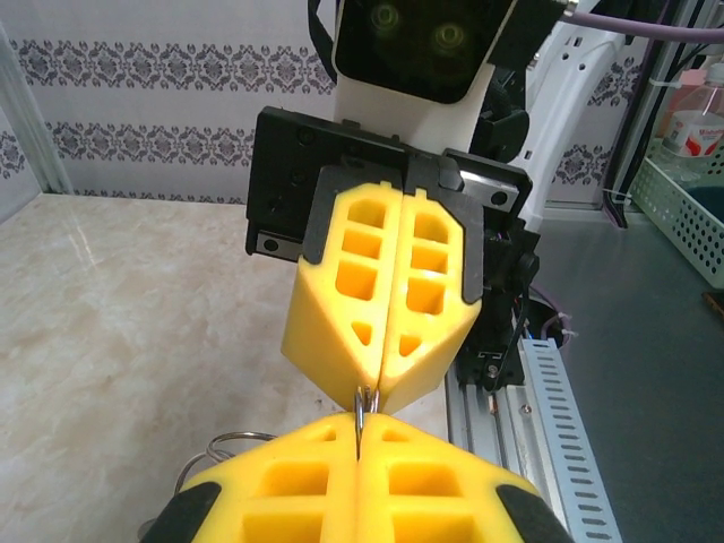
1. I'd like to know which is nearer the camera: the surface at <416, 393> or the surface at <206, 466>.
The surface at <416, 393>
2. Estimate the distance that separates the surface at <55, 143> and the surface at <206, 466>.
72.5 cm
3. How far is the surface at <600, 483> from the surface at <446, 241>?
37.1 cm
4. how far away is the surface at <390, 137> from the camera in this shot
16.3 cm
5. Quick one: depth of the surface at <446, 241>?
13.0 cm
6. What's the camera depth reading for the surface at <600, 483>?
38.6 cm
